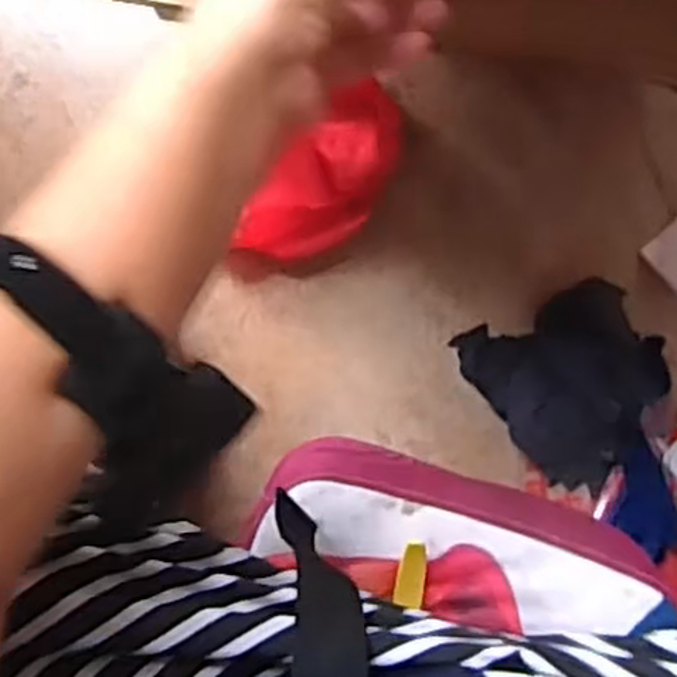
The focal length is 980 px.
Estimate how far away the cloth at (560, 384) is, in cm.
77.7
